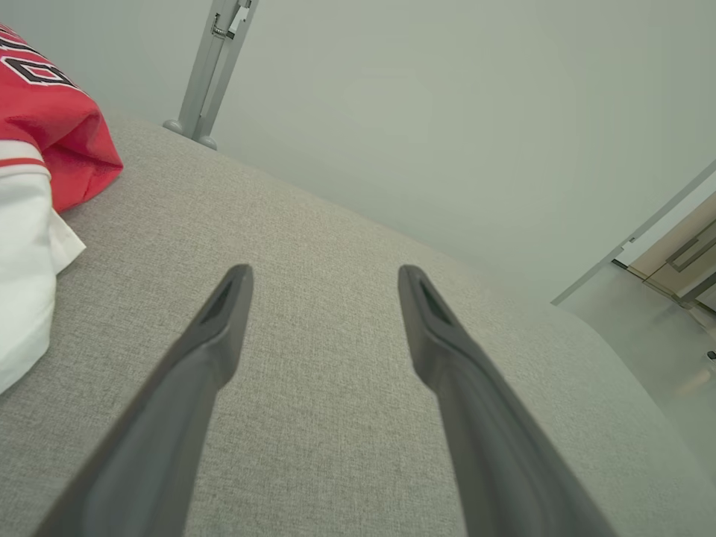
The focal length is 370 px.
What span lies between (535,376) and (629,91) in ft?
1.915

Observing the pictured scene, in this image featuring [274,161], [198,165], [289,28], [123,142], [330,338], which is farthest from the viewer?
[274,161]

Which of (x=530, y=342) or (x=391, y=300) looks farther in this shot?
(x=530, y=342)

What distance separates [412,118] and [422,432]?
1.879 feet

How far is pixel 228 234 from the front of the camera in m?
0.289

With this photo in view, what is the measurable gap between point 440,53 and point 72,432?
0.695m

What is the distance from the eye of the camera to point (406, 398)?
272 mm

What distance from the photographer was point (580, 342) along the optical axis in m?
0.585

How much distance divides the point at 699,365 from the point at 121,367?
3389mm

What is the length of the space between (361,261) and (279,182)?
0.500 feet

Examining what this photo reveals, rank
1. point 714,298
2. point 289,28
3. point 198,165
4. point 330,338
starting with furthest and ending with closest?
point 714,298 → point 289,28 → point 198,165 → point 330,338

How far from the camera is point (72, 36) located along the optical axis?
51.4 centimetres

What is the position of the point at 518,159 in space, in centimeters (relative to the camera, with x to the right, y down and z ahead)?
(31.0, -21.3, 73.8)

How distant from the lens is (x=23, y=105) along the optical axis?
0.160 m

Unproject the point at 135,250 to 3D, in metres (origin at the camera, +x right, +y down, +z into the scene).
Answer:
(-0.148, -0.012, 0.226)

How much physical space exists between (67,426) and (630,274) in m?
3.911

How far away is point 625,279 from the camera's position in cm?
317.1

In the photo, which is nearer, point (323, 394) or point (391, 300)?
point (323, 394)

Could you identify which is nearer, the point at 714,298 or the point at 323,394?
the point at 323,394

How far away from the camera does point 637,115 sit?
2.297ft

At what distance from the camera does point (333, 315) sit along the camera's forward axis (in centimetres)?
28.9

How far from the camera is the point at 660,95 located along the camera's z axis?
2.231 feet

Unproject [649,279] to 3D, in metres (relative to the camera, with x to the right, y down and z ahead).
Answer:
(2.432, 0.088, 3.282)
